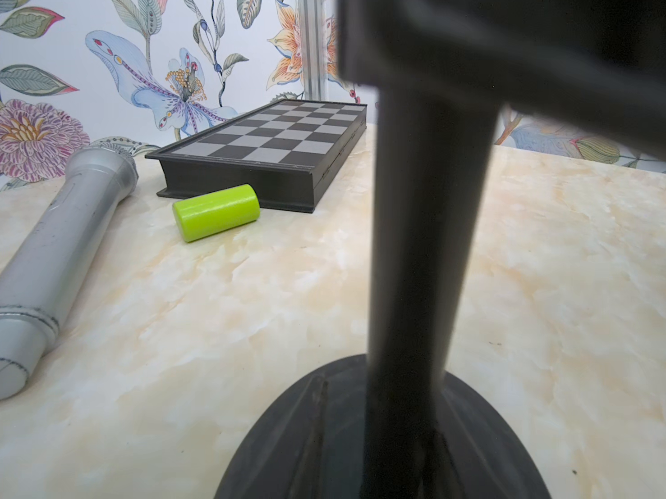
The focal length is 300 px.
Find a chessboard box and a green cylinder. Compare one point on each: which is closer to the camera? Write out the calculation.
Chessboard box: pixel (289, 187), depth ≈ 27.4 cm
Green cylinder: pixel (211, 213), depth ≈ 22.9 cm
Compare the depths: 22.9 < 27.4
Closer: green cylinder
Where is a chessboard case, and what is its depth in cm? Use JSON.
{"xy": [262, 149], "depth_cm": 31.0}
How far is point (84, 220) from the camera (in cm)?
20.5
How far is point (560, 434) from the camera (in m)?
0.129
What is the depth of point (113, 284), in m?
0.194
